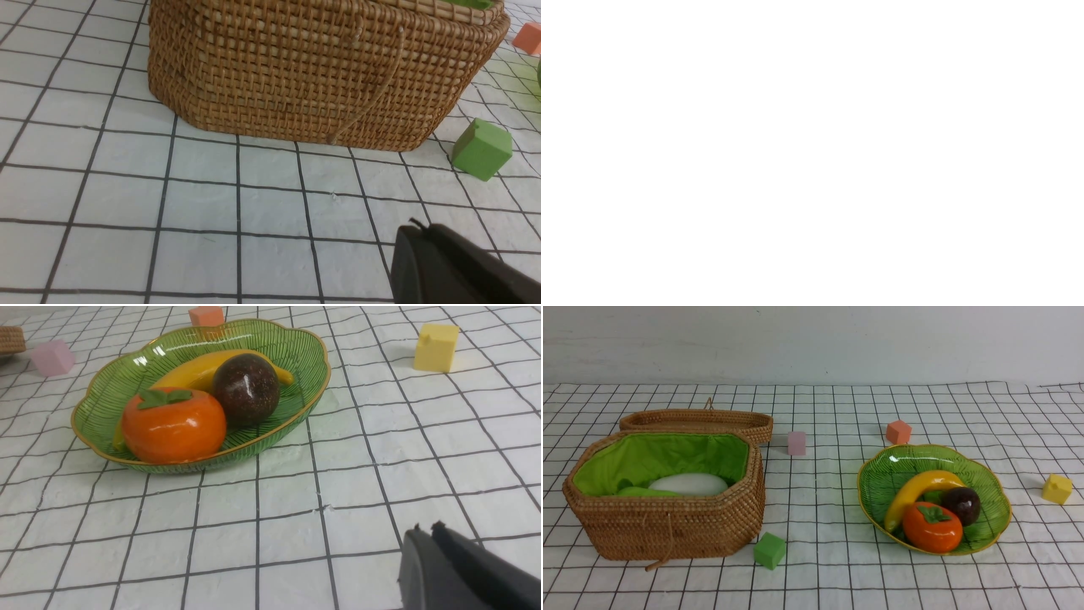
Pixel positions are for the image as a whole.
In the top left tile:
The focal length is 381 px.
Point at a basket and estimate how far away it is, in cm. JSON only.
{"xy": [295, 72], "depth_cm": 26.1}
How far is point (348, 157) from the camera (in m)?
0.318
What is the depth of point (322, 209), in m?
0.271
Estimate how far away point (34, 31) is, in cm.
33.6
